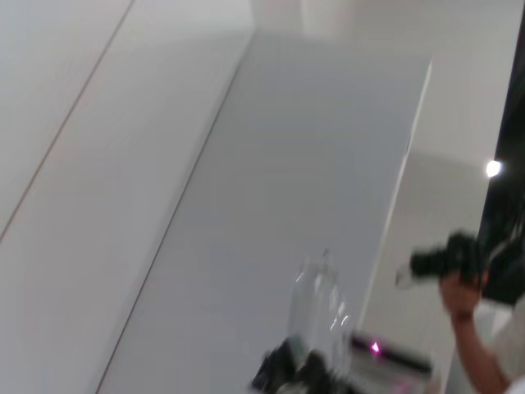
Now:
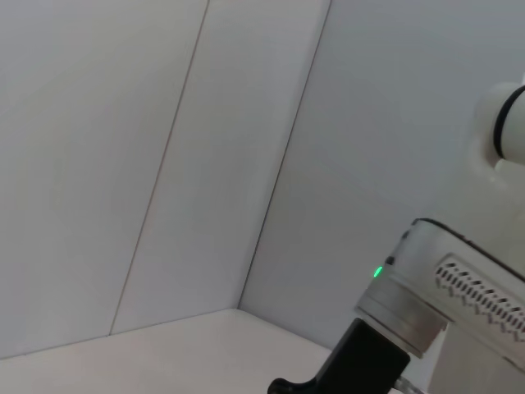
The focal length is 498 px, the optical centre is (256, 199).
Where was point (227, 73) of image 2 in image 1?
[77, 203]
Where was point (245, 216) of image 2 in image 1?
[76, 377]
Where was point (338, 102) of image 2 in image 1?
[201, 249]
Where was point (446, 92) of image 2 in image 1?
[308, 250]
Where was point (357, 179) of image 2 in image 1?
[215, 336]
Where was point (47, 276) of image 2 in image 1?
out of view
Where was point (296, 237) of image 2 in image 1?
out of view
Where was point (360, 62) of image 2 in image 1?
[226, 211]
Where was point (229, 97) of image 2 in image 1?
[75, 230]
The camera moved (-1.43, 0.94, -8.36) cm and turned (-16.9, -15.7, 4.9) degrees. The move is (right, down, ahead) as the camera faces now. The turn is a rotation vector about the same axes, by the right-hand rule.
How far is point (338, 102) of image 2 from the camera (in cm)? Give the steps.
Same point in image 1: (201, 249)
Lens distortion: small
Corrected for the turn = (201, 249) rotated by (16.9, 15.7, -4.9) degrees = (338, 98)
Shift in y = 98 - 102 = -4 px, too small to triangulate
Depth: about 96.4 cm
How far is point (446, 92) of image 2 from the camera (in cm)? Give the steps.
Same point in image 1: (308, 250)
Lens distortion: small
Corrected for the turn = (308, 250) rotated by (16.9, 15.7, -4.9) degrees = (455, 88)
Shift in x = 455 - 446 = 9 px, too small to triangulate
Depth: about 89.7 cm
